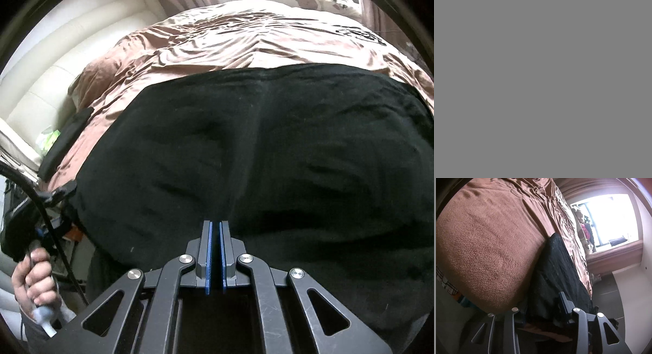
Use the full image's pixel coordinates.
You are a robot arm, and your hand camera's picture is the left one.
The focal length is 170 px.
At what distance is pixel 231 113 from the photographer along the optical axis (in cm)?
19.1

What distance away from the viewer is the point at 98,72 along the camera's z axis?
476 millimetres

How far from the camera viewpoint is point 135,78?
0.445 metres

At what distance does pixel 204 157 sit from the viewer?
0.181 m

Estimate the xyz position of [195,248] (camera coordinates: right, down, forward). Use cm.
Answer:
(-1.1, 3.9, 9.7)

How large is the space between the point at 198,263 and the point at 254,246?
0.226ft

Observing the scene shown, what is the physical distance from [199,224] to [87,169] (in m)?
0.200

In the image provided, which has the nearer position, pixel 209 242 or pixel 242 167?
pixel 209 242

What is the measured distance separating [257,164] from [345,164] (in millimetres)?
86

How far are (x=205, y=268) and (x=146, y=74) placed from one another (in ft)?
1.734

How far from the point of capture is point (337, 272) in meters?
0.096

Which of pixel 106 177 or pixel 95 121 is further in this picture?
pixel 95 121

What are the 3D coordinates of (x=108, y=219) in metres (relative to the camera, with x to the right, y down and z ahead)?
(-0.122, 0.041, 0.169)

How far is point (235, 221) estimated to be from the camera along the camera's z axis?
0.142m

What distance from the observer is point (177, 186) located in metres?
0.175

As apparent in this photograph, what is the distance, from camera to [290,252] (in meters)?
0.119

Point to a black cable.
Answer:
[49, 225]
